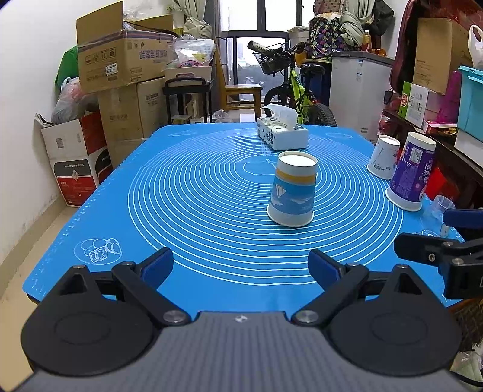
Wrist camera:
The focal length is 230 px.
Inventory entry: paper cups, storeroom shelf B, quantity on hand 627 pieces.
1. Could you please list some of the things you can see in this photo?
Cups, cardboard boxes, a bicycle, a stool, a gripper
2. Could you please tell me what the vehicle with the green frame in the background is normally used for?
Riding from place to place
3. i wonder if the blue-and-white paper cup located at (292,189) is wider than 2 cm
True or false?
True.
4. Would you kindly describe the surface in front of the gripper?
It is a blue tabletop or covering with a pattern of thin white curved lines.
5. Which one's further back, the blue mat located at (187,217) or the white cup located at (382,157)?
The white cup.
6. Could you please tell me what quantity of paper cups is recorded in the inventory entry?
The entry records 627 pieces on hand.
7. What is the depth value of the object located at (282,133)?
About 48.1 cm.
